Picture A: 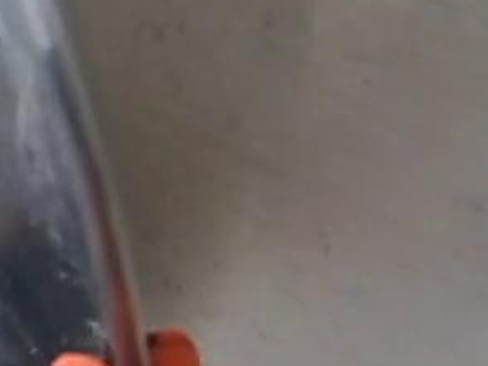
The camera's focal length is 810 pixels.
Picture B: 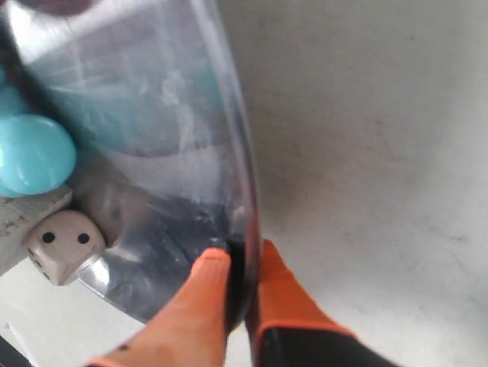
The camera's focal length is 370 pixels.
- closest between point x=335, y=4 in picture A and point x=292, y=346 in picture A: point x=335, y=4 in picture A
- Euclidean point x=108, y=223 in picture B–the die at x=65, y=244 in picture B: 0.02 m
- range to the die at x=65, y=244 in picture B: 0.18 m
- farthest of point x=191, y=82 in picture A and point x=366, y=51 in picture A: point x=191, y=82 in picture A
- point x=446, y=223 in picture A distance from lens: 0.13 m
